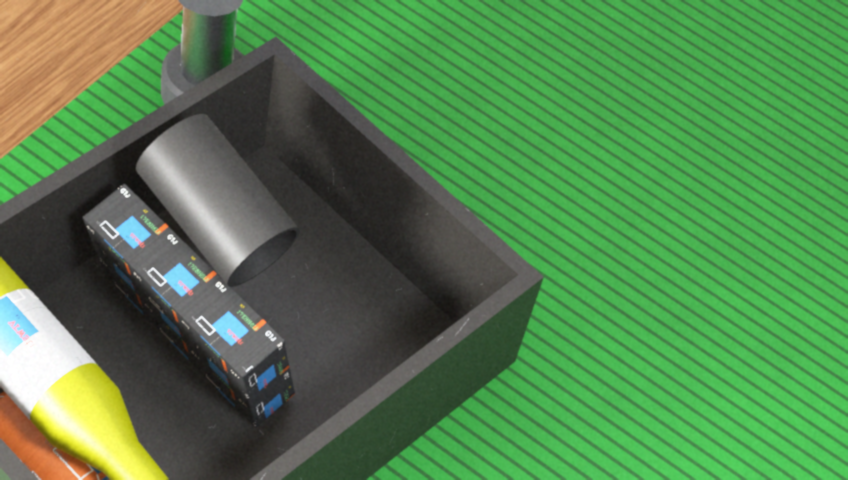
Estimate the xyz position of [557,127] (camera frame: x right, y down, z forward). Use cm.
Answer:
(11.7, -9.9, 163.3)

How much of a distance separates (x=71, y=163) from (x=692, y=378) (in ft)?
1.71

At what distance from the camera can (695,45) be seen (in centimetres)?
171.4

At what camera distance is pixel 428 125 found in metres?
1.61

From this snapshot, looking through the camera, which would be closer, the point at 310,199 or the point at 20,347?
the point at 20,347

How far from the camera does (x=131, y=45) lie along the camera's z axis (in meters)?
2.51

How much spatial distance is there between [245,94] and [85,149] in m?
0.16

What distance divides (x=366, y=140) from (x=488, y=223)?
0.17 meters

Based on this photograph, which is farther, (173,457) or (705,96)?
(705,96)

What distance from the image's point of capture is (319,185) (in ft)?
5.05

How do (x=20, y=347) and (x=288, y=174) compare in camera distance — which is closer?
(x=20, y=347)

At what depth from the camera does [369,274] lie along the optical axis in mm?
1510

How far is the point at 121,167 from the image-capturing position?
1421mm

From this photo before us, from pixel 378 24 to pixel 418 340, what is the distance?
0.34m

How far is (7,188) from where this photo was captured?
151.4 centimetres

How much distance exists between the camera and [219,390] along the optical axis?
4.674 ft

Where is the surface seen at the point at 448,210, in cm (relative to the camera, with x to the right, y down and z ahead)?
(1.9, -2.2, 141.2)
